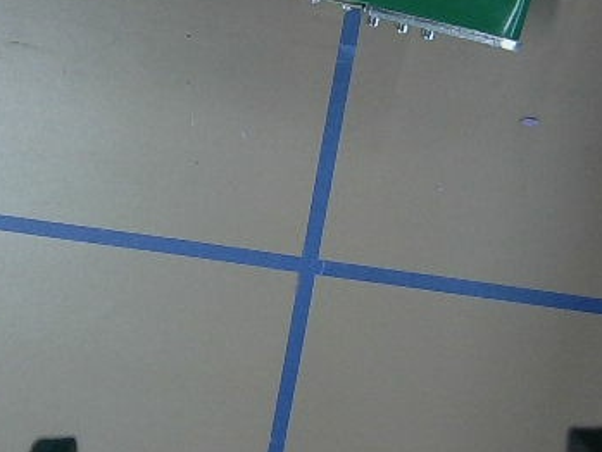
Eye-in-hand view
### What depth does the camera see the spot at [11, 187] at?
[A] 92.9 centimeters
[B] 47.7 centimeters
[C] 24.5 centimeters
B

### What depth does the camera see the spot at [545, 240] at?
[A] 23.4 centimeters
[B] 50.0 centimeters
B

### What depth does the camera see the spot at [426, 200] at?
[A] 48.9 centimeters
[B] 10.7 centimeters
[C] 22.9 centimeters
A

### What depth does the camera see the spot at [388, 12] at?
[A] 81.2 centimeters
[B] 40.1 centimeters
B

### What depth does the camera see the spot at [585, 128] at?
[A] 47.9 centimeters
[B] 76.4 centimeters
A

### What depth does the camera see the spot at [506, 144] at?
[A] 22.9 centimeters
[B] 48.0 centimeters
B

